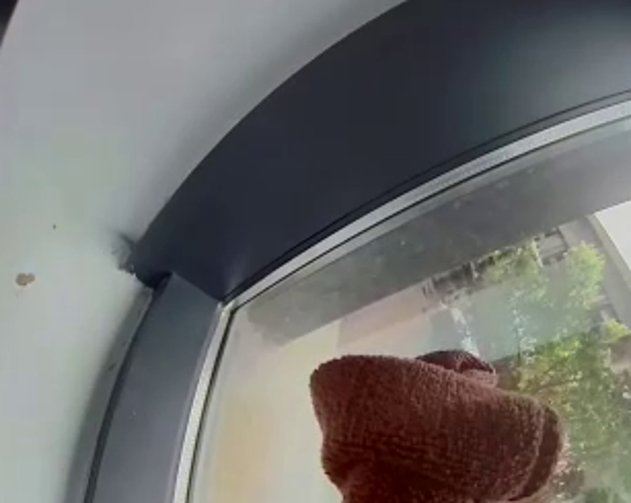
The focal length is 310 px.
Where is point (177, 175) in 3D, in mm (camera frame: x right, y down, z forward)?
(-134, -76, 326)

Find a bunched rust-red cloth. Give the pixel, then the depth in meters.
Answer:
[426, 458], 0.061 meters

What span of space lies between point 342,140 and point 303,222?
0.082 meters

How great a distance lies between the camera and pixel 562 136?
0.608 ft

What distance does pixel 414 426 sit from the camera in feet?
0.213

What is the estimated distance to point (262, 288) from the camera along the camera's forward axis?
0.355m

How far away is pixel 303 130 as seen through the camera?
9.71 inches

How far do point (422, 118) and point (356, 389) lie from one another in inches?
8.02

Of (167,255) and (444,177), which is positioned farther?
(167,255)

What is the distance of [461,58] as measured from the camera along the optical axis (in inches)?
7.29

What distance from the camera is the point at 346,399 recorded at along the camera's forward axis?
0.247 feet

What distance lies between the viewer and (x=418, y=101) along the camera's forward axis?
212 mm

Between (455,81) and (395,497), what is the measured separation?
0.235 meters

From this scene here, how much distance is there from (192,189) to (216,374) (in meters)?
0.179

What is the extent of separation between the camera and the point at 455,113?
0.208 m

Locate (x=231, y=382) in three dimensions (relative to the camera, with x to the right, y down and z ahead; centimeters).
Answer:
(-9.8, 13.6, 33.5)

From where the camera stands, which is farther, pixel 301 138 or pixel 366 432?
pixel 301 138

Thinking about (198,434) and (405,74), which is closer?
(405,74)
